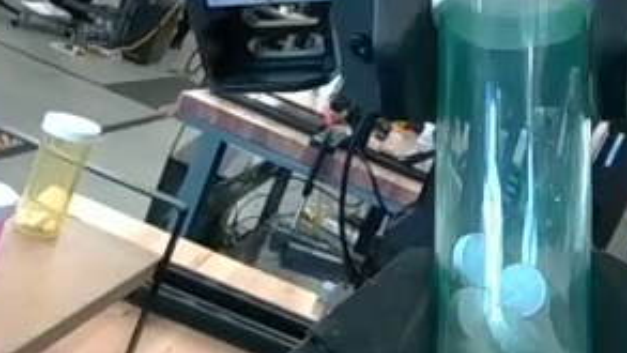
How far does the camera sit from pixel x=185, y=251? 81.1cm
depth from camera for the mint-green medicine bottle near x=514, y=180 10.1cm
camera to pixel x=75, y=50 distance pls 536.5cm
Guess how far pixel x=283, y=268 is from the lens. 247.2cm
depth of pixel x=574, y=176 10.1cm
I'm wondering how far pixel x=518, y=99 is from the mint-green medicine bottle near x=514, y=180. 1.3cm
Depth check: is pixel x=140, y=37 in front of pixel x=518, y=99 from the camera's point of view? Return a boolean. False
